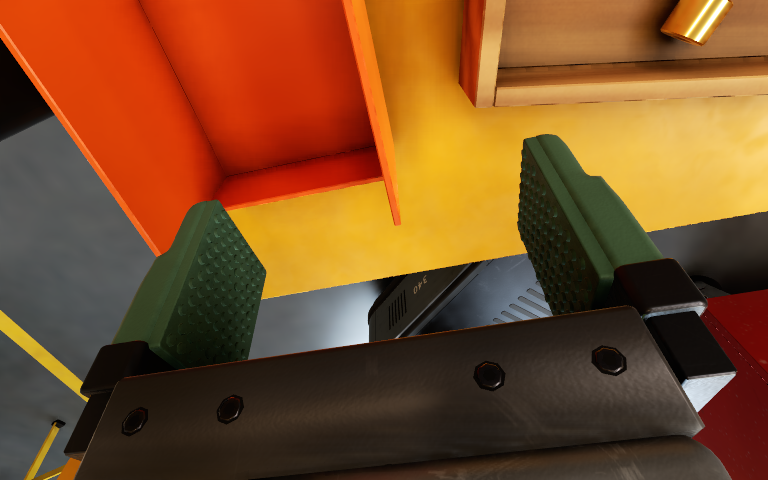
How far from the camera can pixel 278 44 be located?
0.272 m

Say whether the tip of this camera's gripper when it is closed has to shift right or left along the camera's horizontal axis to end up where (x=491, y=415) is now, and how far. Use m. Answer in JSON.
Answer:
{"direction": "right", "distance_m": 0.018}

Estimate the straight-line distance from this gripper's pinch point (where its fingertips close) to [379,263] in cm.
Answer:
26.6

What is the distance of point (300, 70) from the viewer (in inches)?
11.12

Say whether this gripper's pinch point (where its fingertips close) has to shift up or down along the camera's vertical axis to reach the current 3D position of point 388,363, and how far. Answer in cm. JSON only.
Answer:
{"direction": "down", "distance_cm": 3.0}

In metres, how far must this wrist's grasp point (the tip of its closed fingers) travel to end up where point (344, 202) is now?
0.226

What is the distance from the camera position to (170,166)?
0.259 metres

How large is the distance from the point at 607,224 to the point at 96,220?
106.7cm

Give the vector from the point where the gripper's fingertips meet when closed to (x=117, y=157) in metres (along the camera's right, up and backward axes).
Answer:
(-0.144, 0.037, -0.082)

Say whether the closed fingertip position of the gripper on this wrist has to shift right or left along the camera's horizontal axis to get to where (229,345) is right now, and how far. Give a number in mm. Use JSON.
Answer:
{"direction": "left", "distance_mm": 43}

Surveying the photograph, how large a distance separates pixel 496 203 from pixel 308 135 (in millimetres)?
177

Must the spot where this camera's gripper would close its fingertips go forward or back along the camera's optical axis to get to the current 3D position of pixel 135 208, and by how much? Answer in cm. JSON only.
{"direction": "forward", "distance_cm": 8.9}

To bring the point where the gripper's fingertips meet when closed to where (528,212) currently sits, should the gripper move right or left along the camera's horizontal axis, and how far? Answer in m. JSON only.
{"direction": "right", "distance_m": 0.046}

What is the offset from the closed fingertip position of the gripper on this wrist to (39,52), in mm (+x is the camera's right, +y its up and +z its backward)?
(-156, 77, -47)

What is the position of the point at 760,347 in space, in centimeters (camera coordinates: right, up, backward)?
(74.6, -21.3, -76.8)

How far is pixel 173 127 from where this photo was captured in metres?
0.270

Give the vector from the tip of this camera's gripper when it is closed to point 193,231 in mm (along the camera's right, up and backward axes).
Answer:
(-53, -6, 18)

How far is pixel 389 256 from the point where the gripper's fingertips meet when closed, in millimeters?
261

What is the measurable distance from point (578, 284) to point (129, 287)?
1162mm

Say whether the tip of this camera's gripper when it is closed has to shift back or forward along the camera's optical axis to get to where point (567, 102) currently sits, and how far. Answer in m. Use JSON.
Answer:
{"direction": "forward", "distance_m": 0.112}
